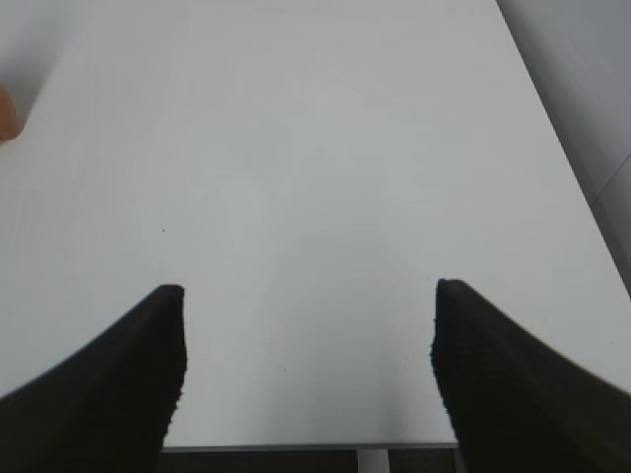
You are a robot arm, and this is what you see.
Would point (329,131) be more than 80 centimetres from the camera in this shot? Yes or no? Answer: no
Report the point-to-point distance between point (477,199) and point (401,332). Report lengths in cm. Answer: about 15.4 centimetres
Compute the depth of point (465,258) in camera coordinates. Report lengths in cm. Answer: about 39.9 centimetres
